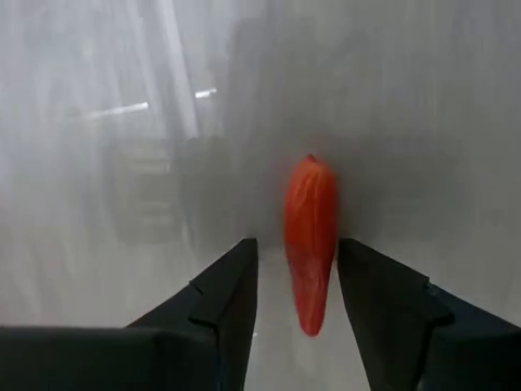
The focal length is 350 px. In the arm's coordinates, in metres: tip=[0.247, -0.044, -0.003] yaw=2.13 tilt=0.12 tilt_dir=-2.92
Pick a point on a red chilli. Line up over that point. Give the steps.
Red chilli: at (310, 222)
Spot straight below the gripper: (300, 260)
Error right in the picture ≈ 0.001 m
Error up in the picture ≈ 0.016 m
Picture right, in the arm's axes = (cos(yaw), sin(yaw)) = (cos(2.13), sin(2.13)) = (-0.531, 0.848)
Picture up, in the arm's axes = (-sin(yaw), cos(yaw)) = (-0.848, -0.531)
Move = error right · picture right + error up · picture up = 0.001 · (-0.531, 0.848) + 0.016 · (-0.848, -0.531) = (-0.014, -0.008) m
New position = tip + move = (0.247, -0.044) + (-0.014, -0.008) = (0.233, -0.052) m
Length of the move = √((-0.014)² + (-0.008)²) = 0.016 m
Lined up already (within 0.02 m)? 0.016 < 0.02, so yes
